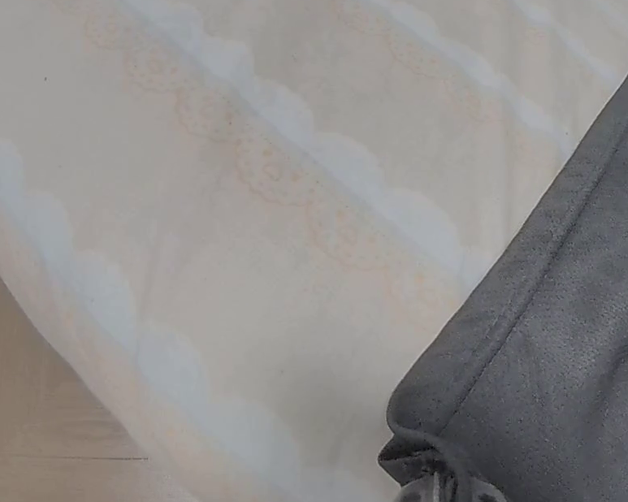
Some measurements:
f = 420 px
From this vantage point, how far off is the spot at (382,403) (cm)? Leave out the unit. 10.5
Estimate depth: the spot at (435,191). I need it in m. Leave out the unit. 0.130
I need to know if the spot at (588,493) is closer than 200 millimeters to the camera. Yes.
